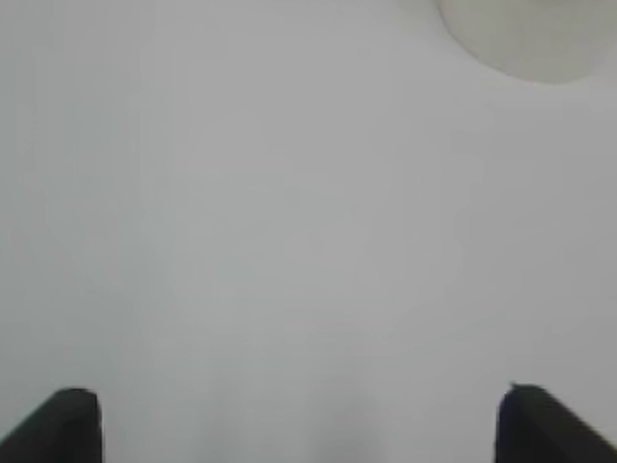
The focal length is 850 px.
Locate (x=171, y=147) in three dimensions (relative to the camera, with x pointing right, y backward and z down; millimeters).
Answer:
(-33, -203, -20)

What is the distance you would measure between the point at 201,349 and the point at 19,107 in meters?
0.075

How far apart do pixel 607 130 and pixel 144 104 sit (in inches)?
5.05

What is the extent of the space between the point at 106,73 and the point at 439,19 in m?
0.102

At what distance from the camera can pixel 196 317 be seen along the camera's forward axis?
0.178 meters

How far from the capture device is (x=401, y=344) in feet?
0.610

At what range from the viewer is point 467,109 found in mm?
234

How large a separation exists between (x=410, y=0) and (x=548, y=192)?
74mm

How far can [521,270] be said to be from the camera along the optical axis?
8.09 inches

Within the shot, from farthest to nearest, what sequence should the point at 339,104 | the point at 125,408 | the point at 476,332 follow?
the point at 339,104 → the point at 476,332 → the point at 125,408

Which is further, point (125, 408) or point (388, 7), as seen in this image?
point (388, 7)

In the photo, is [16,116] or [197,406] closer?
[197,406]

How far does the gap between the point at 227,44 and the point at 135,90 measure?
3.1 centimetres

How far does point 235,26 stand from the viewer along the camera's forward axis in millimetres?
232

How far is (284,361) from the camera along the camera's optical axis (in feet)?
0.581

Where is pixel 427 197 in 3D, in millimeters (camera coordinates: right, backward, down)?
(30, -212, -8)

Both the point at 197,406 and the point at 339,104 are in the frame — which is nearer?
the point at 197,406

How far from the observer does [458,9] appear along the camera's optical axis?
249 mm

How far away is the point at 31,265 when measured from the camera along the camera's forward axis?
0.579 feet

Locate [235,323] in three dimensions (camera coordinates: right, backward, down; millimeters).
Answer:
(-15, -180, 20)

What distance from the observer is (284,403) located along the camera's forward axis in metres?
0.172

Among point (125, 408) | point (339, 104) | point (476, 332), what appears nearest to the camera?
point (125, 408)
